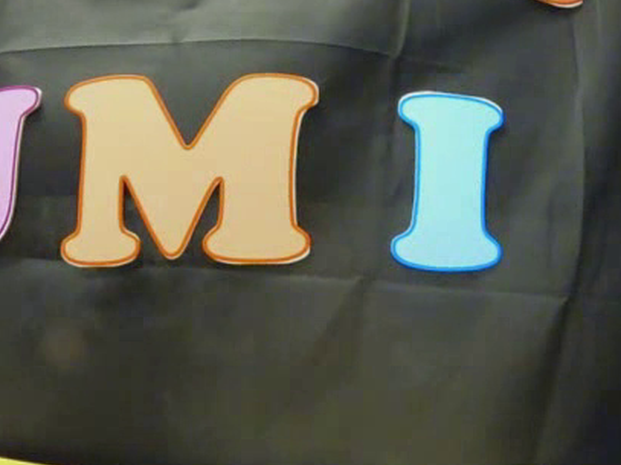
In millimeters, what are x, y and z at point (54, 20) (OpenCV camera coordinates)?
(-423, -434, 695)

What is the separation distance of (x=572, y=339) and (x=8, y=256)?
87.8 cm

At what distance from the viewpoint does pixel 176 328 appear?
0.657m

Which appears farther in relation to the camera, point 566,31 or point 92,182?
point 566,31

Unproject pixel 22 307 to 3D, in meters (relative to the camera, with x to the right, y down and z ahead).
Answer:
(-0.424, 0.096, 0.646)

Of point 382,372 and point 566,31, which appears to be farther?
point 566,31

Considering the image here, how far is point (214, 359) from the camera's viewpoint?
0.656 meters

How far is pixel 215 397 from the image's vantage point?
651mm

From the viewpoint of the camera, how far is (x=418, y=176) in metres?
0.703

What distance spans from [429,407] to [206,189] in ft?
1.534

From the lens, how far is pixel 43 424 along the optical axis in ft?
2.063

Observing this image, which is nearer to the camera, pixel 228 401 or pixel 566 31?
pixel 228 401

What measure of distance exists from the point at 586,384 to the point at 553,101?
0.536 meters

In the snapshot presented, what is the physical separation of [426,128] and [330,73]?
6.50 inches

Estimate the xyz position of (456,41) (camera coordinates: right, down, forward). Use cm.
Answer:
(22.0, -36.1, 73.8)

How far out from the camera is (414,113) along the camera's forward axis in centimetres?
71.2

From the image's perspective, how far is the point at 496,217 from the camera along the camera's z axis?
0.708 m

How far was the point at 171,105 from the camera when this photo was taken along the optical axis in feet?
2.234

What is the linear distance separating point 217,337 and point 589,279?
1.910ft

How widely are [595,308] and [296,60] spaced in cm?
63.5

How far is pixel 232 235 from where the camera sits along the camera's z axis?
673 millimetres
